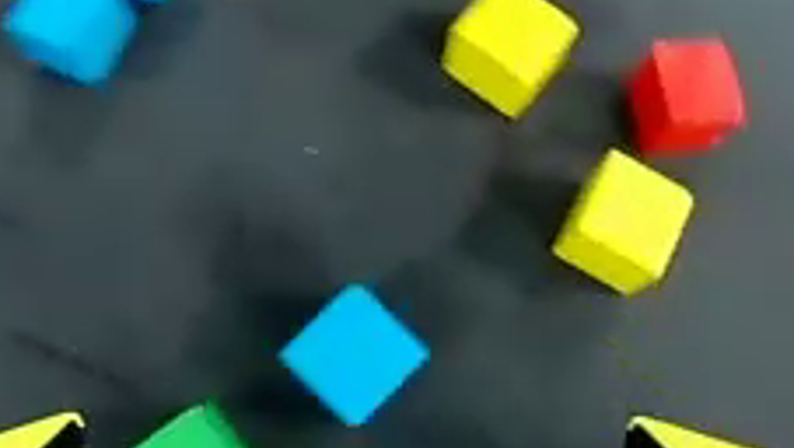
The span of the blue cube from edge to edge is 3.1 cm.
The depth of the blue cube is 20.1 cm.
